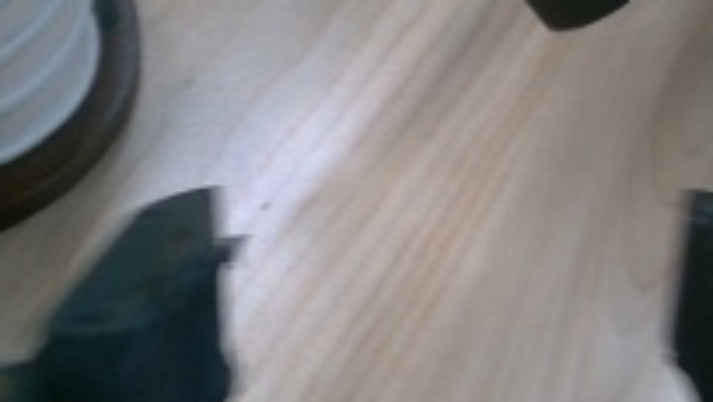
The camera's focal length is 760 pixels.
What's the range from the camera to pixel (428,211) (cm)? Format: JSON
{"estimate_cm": 20.0}
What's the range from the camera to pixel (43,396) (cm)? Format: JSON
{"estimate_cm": 7.1}
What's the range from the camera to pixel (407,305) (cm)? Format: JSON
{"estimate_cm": 18.6}
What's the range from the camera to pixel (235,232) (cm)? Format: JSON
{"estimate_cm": 18.7}
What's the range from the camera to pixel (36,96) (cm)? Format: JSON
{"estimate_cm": 16.4}
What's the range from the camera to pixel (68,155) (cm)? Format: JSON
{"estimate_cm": 17.7}
